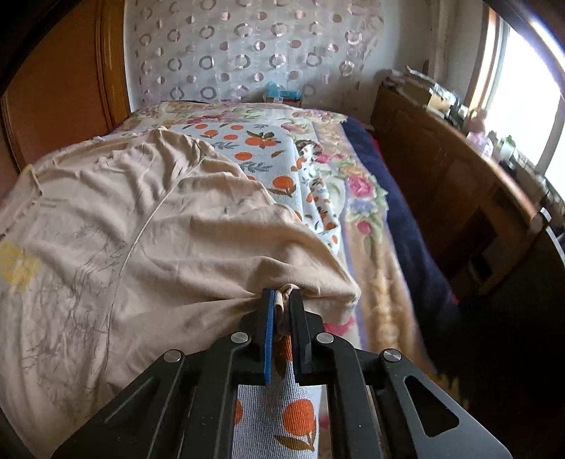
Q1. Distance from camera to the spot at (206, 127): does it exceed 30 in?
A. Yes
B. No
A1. B. No

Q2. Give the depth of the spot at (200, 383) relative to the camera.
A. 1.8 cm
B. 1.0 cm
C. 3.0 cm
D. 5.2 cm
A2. D. 5.2 cm

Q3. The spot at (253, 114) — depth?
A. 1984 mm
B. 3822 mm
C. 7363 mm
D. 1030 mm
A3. D. 1030 mm

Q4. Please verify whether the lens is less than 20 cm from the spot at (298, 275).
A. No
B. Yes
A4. B. Yes

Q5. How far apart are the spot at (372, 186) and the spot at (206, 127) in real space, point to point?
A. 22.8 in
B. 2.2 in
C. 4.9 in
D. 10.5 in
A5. A. 22.8 in

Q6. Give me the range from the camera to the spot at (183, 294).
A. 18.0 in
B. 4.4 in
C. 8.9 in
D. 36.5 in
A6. B. 4.4 in

